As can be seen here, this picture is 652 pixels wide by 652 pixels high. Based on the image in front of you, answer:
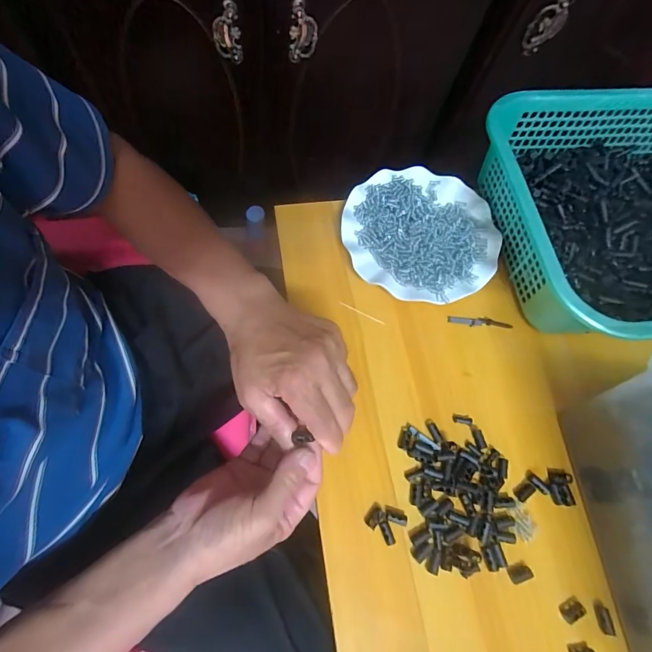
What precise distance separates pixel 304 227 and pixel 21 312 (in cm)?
31.0

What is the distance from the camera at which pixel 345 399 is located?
0.991ft

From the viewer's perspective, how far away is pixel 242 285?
1.072 feet

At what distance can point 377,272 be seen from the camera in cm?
44.5

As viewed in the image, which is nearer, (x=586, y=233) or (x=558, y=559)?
(x=558, y=559)

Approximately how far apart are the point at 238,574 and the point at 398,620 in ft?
0.50

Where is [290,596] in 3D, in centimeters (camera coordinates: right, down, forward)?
(-3.7, 25.8, 38.3)

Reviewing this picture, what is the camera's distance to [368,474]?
1.265 feet

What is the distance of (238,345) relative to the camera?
0.998 feet

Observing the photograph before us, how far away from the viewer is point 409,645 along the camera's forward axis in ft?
1.14

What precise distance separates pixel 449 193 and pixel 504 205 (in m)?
0.07

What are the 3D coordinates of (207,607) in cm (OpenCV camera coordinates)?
(-11.6, 26.8, 37.4)

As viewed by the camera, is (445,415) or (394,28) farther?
(394,28)

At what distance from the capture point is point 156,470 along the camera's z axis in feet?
1.43

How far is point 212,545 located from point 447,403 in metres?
0.26

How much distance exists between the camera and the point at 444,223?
46.6 cm

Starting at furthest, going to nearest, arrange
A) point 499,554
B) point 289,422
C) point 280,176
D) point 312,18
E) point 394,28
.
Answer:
point 280,176, point 394,28, point 312,18, point 499,554, point 289,422

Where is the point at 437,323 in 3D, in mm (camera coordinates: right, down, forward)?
(122, -5, 445)

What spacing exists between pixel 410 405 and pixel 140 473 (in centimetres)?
31.4

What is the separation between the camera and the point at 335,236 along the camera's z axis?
457mm

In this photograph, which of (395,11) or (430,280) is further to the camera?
(395,11)

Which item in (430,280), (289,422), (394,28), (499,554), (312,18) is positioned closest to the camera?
(289,422)

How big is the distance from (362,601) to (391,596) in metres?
0.03
